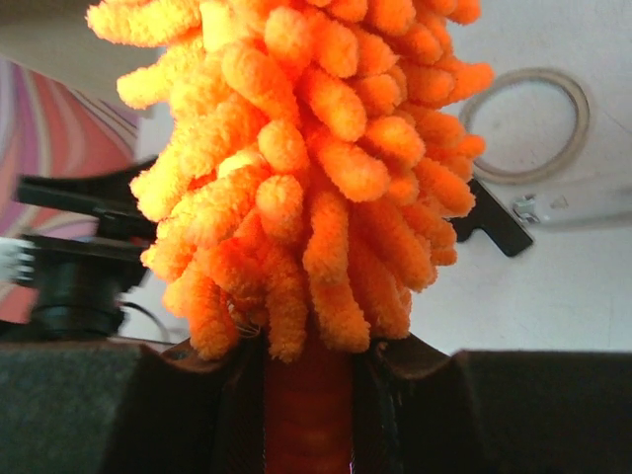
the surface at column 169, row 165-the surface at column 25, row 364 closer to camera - The surface at column 25, row 364
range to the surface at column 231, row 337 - 0.085 metres
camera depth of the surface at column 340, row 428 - 0.096 metres
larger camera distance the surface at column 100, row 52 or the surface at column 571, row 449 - The surface at column 100, row 52
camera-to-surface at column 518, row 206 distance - 0.295 metres
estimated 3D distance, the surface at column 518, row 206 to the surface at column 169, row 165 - 0.280 metres
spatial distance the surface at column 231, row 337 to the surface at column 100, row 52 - 0.632 metres
